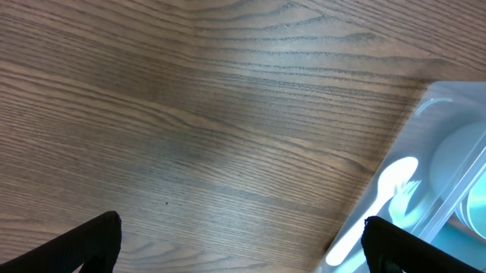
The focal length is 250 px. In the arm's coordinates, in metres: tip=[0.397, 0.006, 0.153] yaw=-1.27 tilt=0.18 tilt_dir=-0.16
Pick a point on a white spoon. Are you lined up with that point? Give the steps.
White spoon: pixel (397, 174)
Going straight down, the gripper lands at: (230, 124)
Error right in the picture: about 0.182 m
Error up in the picture: about -0.053 m
Picture right, in the arm's axes = (cos(yaw), sin(yaw)) = (cos(-1.27), sin(-1.27)) = (0.296, -0.955)
Picture up, in the arm's axes = (-sin(yaw), cos(yaw)) = (0.955, 0.296)
Move = error right * picture right + error up * picture up = 0.182 * (0.296, -0.955) + (-0.053) * (0.955, 0.296) = (0.003, -0.189) m
Target = tip + move = (0.397, 0.006) + (0.003, -0.189) = (0.400, -0.183) m
Length of the move = sqrt(0.003^2 + (-0.189)^2) = 0.189 m
Lined up (within 0.02 m)? 0.189 >= 0.02, so no
